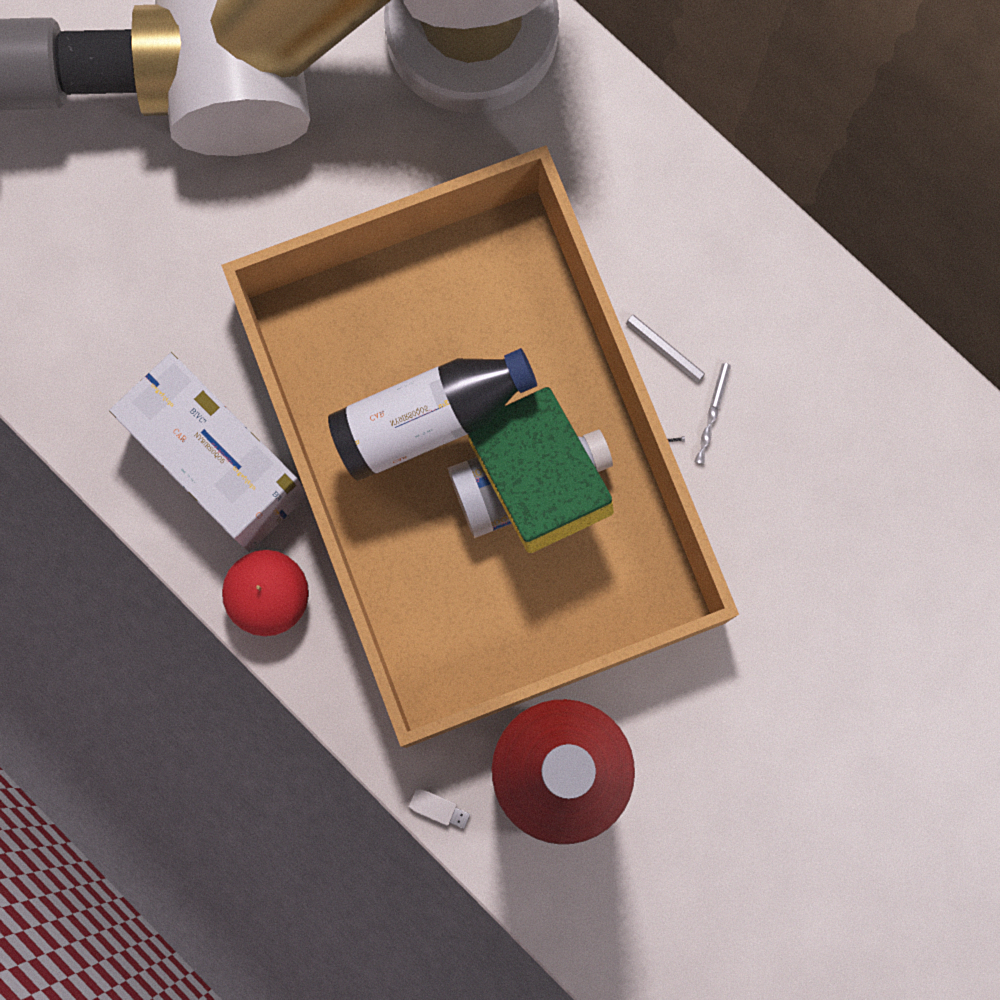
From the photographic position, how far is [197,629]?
1916mm

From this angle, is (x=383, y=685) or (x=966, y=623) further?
(x=966, y=623)

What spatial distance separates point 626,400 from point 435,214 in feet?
0.675

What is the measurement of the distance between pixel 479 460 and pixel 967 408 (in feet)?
1.275

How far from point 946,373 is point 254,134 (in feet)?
1.868

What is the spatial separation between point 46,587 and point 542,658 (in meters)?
0.883

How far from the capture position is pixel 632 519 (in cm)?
126.2

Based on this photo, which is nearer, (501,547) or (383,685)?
(383,685)

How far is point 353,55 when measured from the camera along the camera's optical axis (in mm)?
1326

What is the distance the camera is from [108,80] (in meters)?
1.234

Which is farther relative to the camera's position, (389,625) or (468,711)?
(389,625)

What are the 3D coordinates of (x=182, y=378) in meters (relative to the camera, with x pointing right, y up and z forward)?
(-0.233, 0.089, 1.204)

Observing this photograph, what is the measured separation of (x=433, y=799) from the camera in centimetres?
122.2

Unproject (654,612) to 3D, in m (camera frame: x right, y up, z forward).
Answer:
(0.118, -0.086, 1.250)

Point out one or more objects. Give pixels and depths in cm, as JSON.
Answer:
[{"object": "bottle", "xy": [426, 411], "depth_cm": 116.1}, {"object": "sponge", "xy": [541, 471], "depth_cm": 117.8}]

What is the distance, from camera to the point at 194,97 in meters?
1.205

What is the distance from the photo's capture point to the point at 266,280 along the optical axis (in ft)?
4.153

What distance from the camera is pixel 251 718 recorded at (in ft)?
6.232
